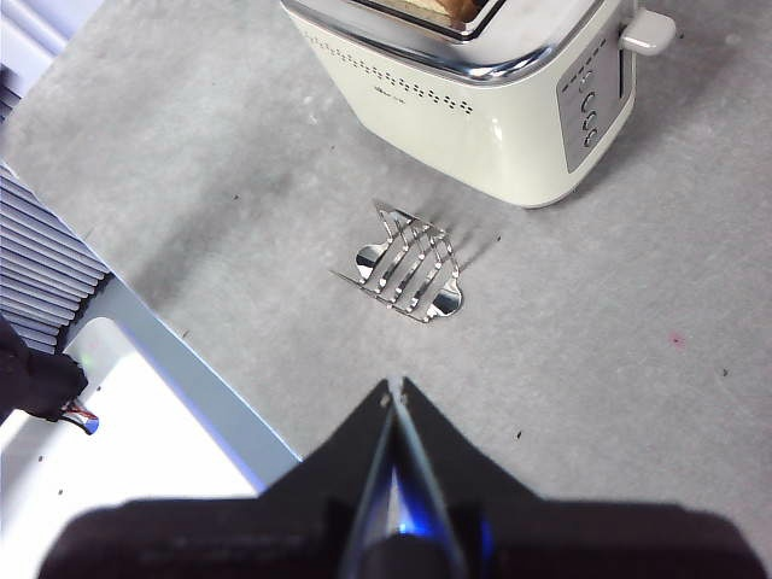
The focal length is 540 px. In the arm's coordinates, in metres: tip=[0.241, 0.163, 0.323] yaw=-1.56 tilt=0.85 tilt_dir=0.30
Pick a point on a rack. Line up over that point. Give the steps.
Rack: at (410, 265)
Spot straight below the gripper: (524, 505)
Error right in the image ≈ -0.083 m
Error up in the image ≈ 0.202 m
Image right, in the arm's axes = (cos(yaw), sin(yaw)) = (cos(-1.56), sin(-1.56)) = (0.011, -1.000)
Image up, in the arm's axes = (-sin(yaw), cos(yaw)) = (1.000, 0.011)
Move = error right × image right + error up × image up = -0.083 × (0.011, -1.000) + 0.202 × (1.000, 0.011) = (0.201, 0.085) m
Goal = tip + move = (0.241, 0.163) + (0.201, 0.085) = (0.442, 0.248) m
Length of the move = √(0.201² + 0.085²) = 0.218 m
Lined up before the move (within 0.02 m)? 0.218 ≥ 0.02, so no
